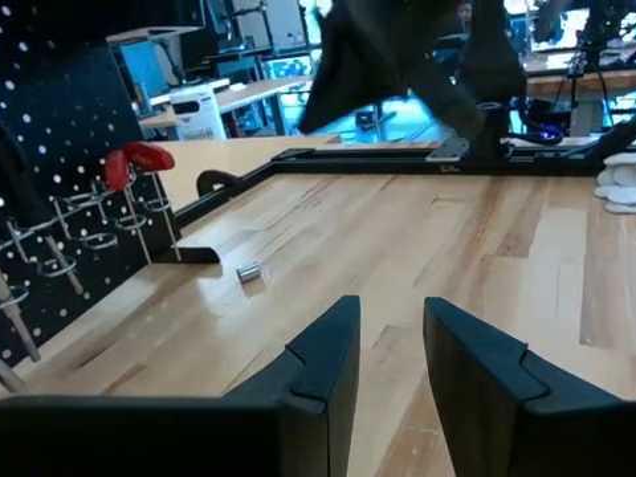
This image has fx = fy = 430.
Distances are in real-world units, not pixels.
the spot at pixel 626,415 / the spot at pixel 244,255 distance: 48.3cm
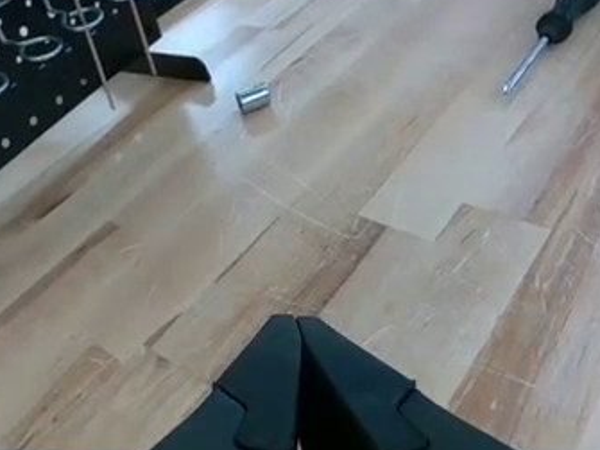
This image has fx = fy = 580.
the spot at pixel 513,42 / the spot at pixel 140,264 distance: 29.6cm
